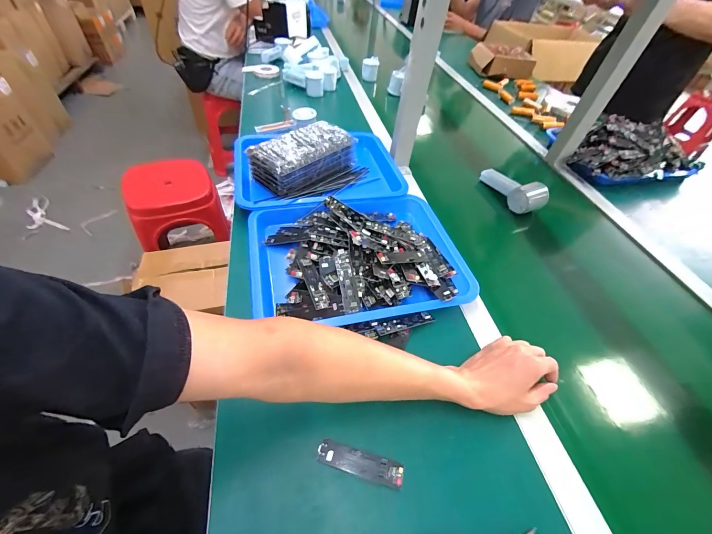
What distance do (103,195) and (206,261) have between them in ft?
4.388

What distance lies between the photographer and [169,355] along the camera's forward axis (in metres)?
0.207

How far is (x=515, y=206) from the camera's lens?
25.79 inches

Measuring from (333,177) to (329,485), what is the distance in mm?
534

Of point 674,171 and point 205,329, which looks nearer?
point 205,329

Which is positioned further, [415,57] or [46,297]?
[415,57]

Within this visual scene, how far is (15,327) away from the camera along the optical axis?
160 millimetres

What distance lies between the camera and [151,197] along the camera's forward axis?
3.434ft

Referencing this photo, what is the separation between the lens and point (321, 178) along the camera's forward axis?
63.7 cm

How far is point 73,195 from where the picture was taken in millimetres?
1576

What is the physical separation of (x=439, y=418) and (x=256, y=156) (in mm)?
522

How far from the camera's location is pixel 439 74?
1.773 metres

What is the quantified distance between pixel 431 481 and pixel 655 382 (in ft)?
2.815

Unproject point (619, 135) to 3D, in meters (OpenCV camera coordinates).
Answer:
(0.662, -0.329, 0.772)

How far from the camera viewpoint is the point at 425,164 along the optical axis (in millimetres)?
1329

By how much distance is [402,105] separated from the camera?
64.7 cm

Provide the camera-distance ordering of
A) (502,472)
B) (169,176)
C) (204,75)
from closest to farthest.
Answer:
1. (502,472)
2. (169,176)
3. (204,75)

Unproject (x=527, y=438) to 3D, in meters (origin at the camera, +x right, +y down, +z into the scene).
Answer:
(0.204, 0.204, 0.366)

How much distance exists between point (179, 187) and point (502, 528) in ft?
4.082

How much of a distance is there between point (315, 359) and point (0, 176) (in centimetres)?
263.6

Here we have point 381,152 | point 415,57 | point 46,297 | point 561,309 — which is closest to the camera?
point 46,297

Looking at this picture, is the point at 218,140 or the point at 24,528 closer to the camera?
the point at 24,528

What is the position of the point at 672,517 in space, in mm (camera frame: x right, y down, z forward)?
(438, 348, 426)
